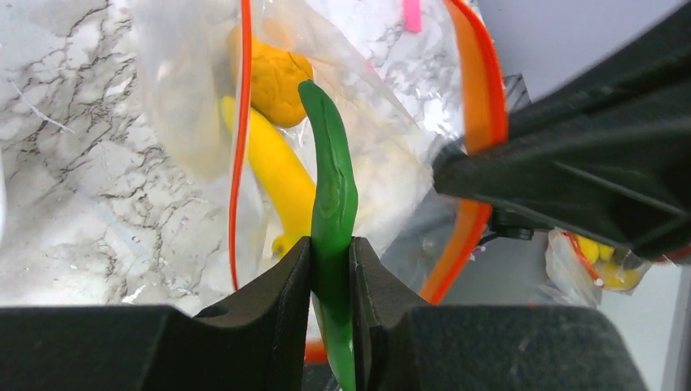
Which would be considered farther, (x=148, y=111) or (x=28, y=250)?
(x=148, y=111)

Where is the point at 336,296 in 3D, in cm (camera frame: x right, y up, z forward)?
(-0.4, -3.7, 13.3)

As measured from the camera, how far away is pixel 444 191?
0.400 feet

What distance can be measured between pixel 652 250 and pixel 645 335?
2261 mm

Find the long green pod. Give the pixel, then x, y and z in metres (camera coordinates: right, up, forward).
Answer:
[332,179], at (-0.006, 0.007, 0.128)

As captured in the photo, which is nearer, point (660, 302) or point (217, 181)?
point (217, 181)

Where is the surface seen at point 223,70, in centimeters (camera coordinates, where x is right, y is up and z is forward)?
(-10.5, 10.9, 29.4)

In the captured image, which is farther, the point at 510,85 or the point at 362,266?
the point at 510,85

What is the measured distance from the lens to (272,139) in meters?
0.276

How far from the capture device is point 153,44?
26.4 centimetres

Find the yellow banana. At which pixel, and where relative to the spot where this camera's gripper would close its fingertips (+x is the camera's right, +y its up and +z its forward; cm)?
[281,175], offset (-4.3, 3.7, 11.6)

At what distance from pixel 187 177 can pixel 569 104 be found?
267 mm

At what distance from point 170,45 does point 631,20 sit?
60.8 centimetres

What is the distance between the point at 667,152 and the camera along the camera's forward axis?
0.108 meters

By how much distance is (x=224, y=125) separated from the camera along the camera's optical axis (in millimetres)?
299

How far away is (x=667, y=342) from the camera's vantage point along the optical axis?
1897mm

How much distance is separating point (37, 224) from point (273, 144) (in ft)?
0.533

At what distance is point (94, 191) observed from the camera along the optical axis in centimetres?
24.6

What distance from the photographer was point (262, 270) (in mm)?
318
